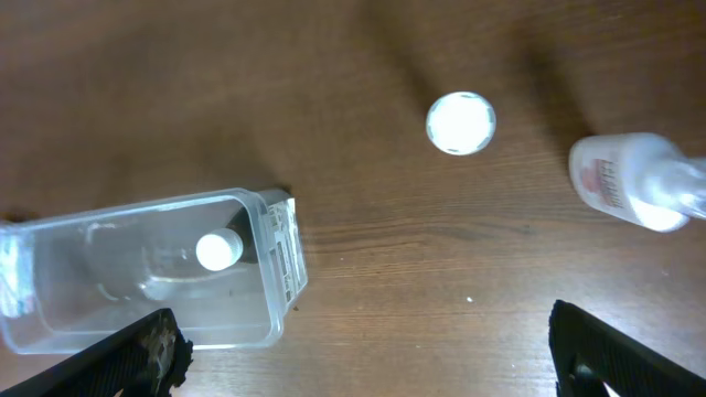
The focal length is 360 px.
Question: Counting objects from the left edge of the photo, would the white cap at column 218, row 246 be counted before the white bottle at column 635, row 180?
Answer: Yes

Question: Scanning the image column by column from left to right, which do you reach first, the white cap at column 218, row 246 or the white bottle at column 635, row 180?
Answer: The white cap

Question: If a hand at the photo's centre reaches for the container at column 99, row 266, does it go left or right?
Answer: Left

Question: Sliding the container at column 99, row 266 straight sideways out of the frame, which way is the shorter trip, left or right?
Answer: Left

